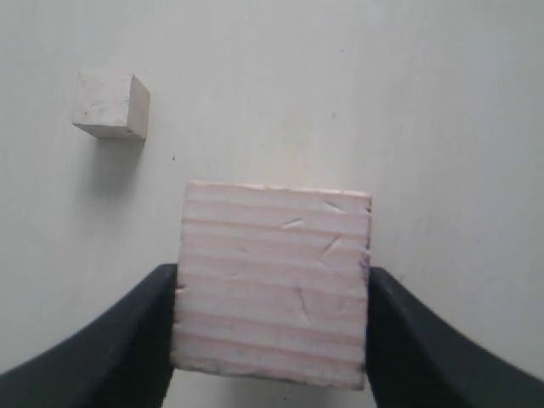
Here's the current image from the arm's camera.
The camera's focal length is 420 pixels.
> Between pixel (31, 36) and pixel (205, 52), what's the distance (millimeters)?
143 millimeters.
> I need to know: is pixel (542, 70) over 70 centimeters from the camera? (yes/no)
No.
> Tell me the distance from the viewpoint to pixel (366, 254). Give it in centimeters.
10.0 centimeters.
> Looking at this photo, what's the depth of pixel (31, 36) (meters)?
0.342 meters.
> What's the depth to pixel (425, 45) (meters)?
0.325 meters.
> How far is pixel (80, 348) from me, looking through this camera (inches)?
2.9 inches.
